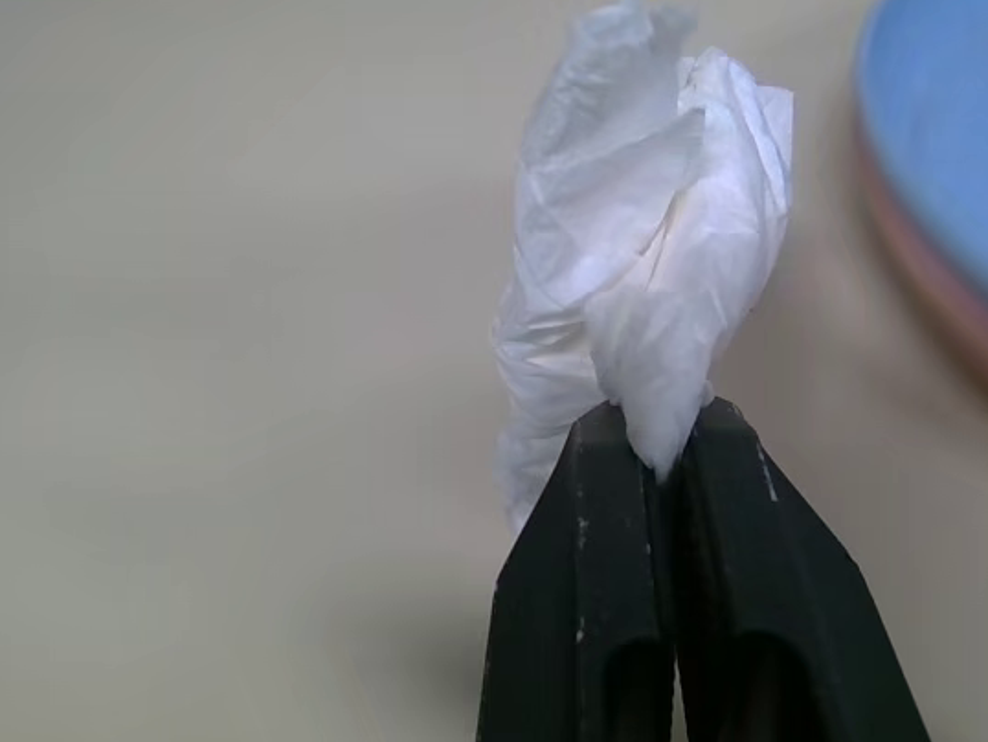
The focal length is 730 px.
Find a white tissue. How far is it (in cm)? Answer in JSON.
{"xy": [656, 160], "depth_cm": 9.1}
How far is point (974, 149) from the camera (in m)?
0.151
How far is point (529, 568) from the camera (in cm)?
6.5
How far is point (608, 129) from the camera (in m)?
0.093
